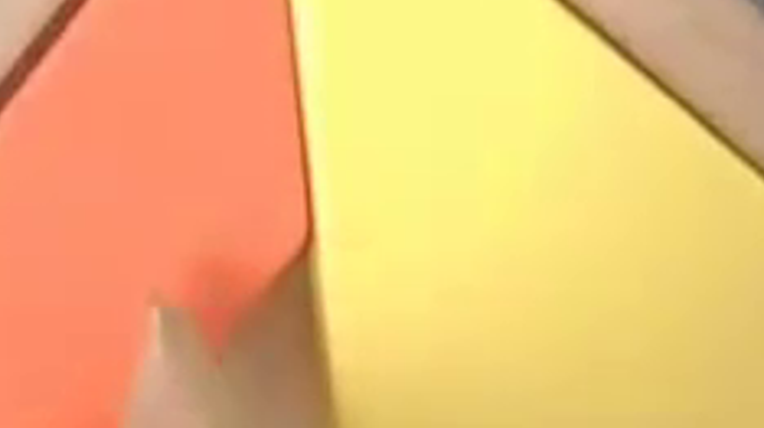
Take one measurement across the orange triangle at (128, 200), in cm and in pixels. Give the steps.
Actual span ~ 2.5 cm
Endpoints: (7, 108), (256, 298)
Span in the image = sqrt((256 - 7)**2 + (298 - 108)**2) = 313 px
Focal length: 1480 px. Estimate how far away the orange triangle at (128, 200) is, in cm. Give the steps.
Distance = focal length * actual span / span in the image = 1480 * 2.5 / 313 = 11.8 cm
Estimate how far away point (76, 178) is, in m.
0.119
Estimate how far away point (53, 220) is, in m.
0.119
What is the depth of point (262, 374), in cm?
12.3
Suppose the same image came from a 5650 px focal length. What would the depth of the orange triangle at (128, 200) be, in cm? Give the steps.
Distance = focal length * actual span / span in the image = 5650 * 2.5 / 313 = 45.1 cm
